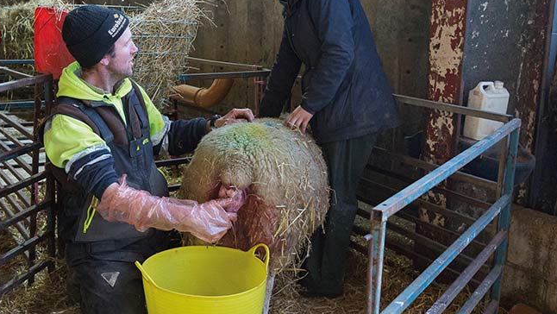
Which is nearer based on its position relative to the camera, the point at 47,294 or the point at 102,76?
the point at 102,76

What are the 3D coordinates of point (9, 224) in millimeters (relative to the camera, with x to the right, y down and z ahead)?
(-1408, 355, 3188)

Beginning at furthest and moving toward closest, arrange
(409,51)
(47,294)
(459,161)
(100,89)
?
1. (409,51)
2. (47,294)
3. (100,89)
4. (459,161)

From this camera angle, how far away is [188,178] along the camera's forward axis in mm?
2945

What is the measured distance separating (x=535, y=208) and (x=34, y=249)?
299 cm

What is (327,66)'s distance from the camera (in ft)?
10.4

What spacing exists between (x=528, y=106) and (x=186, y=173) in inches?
83.1

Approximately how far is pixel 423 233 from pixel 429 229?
0.21 feet

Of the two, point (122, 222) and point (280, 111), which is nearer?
point (122, 222)

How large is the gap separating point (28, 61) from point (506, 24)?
3690 millimetres

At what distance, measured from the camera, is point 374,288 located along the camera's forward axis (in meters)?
1.96

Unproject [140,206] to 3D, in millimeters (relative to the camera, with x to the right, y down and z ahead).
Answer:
(-581, 208, 2572)

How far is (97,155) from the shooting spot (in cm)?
266

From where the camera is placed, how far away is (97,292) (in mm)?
2964

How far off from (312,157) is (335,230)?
25.0 inches

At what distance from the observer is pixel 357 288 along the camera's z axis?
3771 millimetres

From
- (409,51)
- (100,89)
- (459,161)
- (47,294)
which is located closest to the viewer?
(459,161)

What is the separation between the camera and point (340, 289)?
367 centimetres

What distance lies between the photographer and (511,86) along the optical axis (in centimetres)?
373

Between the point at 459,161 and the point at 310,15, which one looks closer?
the point at 459,161

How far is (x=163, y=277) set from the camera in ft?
9.68

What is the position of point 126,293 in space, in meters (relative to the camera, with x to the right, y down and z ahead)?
(-0.75, 0.67, 3.00)

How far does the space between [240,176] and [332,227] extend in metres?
1.01
